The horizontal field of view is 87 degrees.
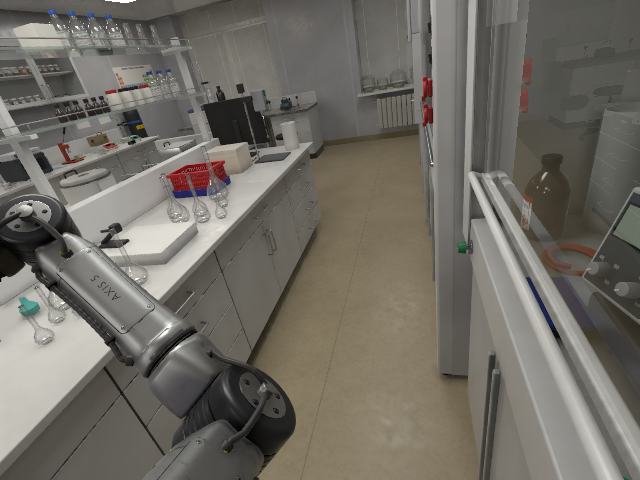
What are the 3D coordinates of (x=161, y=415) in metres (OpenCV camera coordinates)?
(-0.556, 0.616, 1.180)

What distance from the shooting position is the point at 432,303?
2.047 meters

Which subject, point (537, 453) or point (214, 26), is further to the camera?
point (214, 26)

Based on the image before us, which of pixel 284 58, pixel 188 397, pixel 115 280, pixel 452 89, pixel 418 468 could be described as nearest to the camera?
pixel 188 397

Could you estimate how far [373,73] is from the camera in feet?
18.545

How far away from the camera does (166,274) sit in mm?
1279

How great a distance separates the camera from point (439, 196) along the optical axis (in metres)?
1.156

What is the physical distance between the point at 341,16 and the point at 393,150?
2215 millimetres

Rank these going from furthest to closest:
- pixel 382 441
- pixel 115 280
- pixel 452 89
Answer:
pixel 382 441
pixel 452 89
pixel 115 280

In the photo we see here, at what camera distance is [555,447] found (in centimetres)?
43.0

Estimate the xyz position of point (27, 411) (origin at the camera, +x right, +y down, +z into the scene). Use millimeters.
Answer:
(-698, 409, 802)

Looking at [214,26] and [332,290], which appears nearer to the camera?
[332,290]

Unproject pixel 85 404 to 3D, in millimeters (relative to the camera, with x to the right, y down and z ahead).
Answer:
(-641, 449, 919)

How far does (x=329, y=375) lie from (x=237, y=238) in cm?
84.3

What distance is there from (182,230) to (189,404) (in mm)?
1264

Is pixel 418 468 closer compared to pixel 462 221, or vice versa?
pixel 462 221

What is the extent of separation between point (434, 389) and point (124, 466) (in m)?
1.237

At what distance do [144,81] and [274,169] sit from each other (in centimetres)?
484.9

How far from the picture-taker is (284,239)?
232.2cm

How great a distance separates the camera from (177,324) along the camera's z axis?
0.364 meters

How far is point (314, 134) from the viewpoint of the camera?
5497 millimetres

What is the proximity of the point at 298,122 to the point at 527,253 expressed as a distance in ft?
16.837

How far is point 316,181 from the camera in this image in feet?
14.809
